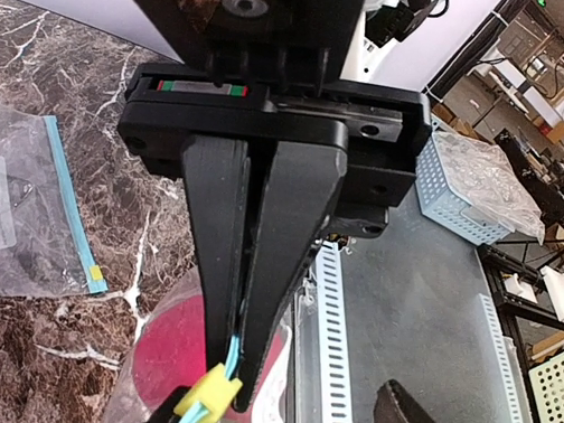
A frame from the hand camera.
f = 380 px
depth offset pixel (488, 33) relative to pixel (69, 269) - 27.0 centimeters.
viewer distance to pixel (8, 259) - 27.4 centimeters.
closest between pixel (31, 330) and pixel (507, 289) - Pixel (31, 330).
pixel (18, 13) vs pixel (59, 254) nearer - Pixel (59, 254).
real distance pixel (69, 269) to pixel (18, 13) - 45.6 centimeters.
